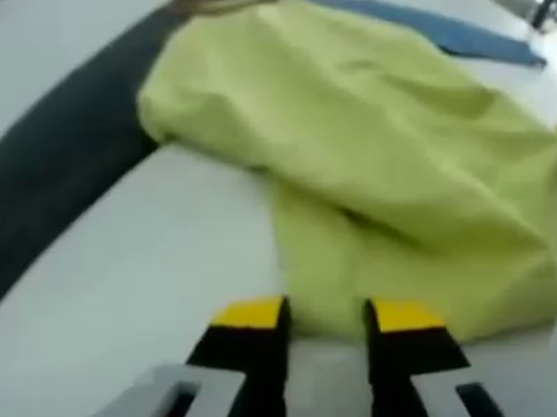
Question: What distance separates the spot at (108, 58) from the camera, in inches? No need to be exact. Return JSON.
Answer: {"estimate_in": 8}

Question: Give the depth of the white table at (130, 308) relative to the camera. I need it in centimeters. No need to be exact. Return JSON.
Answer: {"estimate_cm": 12}

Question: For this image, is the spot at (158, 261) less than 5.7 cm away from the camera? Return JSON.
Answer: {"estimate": false}

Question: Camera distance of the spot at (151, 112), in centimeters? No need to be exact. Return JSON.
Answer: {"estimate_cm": 17}

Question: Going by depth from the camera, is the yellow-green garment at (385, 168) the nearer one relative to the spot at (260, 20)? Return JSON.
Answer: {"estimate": true}

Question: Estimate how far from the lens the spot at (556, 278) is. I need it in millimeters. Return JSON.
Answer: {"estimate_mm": 100}

